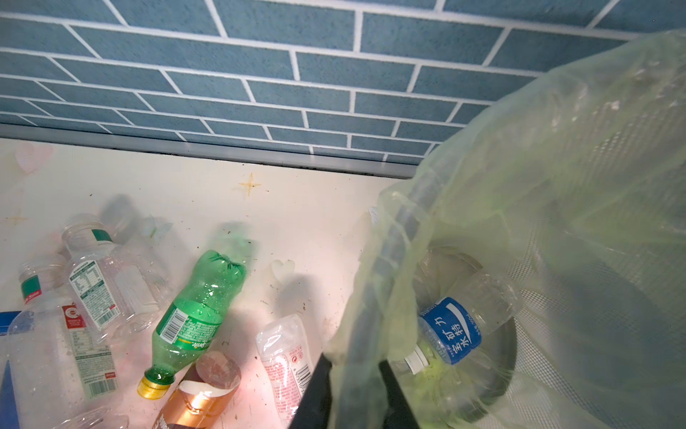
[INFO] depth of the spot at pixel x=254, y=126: 36.1 centimetres
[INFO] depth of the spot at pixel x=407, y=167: 41.6 centimetres
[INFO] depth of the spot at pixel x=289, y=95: 29.5 centimetres
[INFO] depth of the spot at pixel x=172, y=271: 34.2 centimetres
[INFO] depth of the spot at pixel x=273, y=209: 37.4 centimetres
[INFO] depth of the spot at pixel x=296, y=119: 33.7 centimetres
